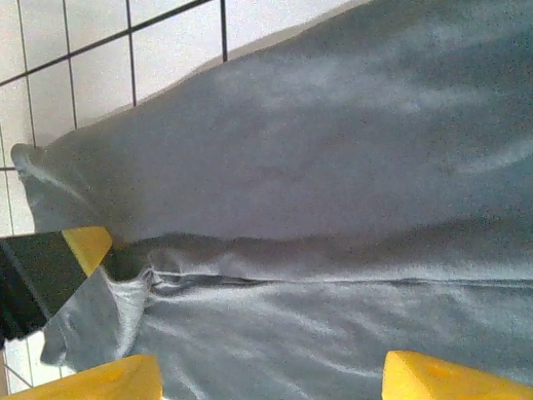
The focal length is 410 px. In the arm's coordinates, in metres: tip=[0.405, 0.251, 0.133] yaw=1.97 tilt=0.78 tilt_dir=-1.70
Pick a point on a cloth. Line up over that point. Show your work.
Cloth: at (367, 188)
Spot straight below the gripper: (436, 280)
Offset right in the image ≈ -0.032 m
Offset up in the image ≈ 0.041 m
Image right, in the arm's axes = (cos(yaw), sin(yaw)) = (cos(1.97), sin(1.97)) = (-0.389, 0.921)
Image up, in the arm's axes = (-sin(yaw), cos(yaw)) = (-0.921, -0.389)
Move = offset right × image right + offset up × image up = -0.032 × (-0.389, 0.921) + 0.041 × (-0.921, -0.389) = (-0.025, -0.045) m
New position = tip + move = (0.405, 0.251) + (-0.025, -0.045) = (0.380, 0.206) m
Distance to move = √((-0.025)² + (-0.045)²) = 0.051 m
Lined up before the move (within 0.02 m)? 0.051 ≥ 0.02, so no
